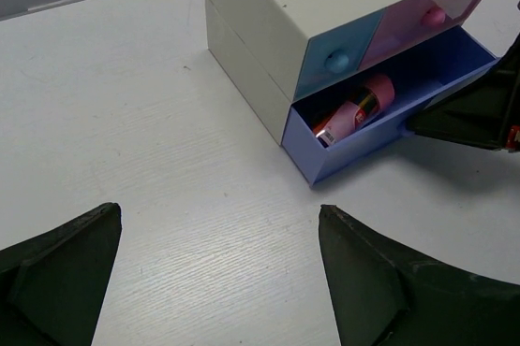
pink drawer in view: Yes
